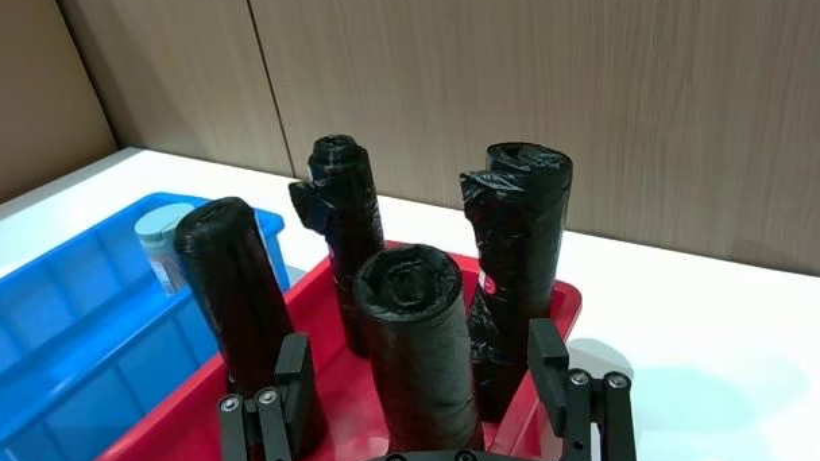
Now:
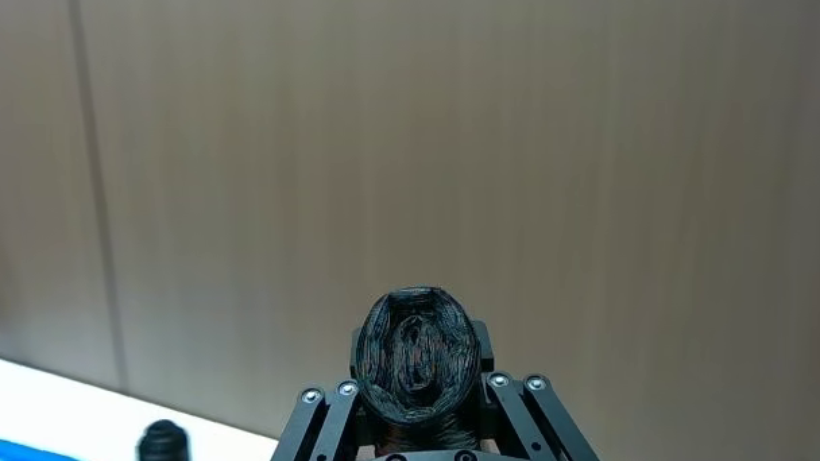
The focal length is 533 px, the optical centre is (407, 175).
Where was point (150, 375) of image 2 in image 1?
hidden
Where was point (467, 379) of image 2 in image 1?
on the gripper
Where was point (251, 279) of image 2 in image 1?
[410, 23]
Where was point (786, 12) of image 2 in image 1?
out of view
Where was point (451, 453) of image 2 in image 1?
on the gripper
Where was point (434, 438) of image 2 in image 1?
on the gripper
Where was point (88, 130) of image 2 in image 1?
out of view
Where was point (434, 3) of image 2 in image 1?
out of view
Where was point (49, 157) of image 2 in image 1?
out of view
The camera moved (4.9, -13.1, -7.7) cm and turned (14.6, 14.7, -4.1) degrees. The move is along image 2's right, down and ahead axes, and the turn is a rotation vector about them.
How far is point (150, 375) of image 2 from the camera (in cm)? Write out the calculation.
Same point in image 1: hidden, so can't triangulate
Depth ≈ 66.1 cm
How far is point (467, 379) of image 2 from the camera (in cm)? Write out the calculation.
Same point in image 1: it moves with the camera, so can't triangulate
Depth ≈ 12.9 cm
